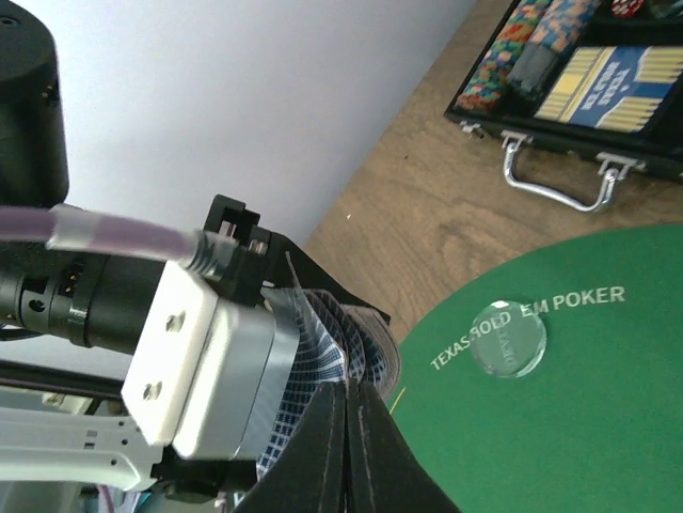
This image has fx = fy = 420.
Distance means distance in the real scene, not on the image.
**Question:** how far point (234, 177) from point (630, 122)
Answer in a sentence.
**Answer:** The segment joining point (234, 177) and point (630, 122) has a length of 492 millimetres.

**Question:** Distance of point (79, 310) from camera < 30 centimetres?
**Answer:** Yes.

